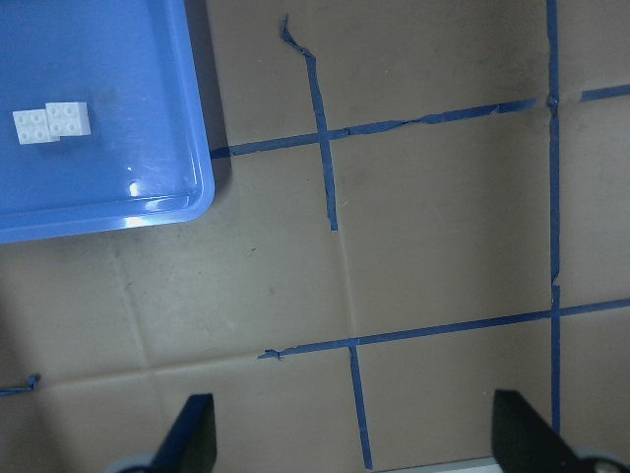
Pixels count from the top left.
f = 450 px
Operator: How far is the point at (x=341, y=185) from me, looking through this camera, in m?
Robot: 0.488 meters
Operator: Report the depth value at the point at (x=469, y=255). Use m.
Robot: 0.512 meters
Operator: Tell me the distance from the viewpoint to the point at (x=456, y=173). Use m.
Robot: 0.487 meters
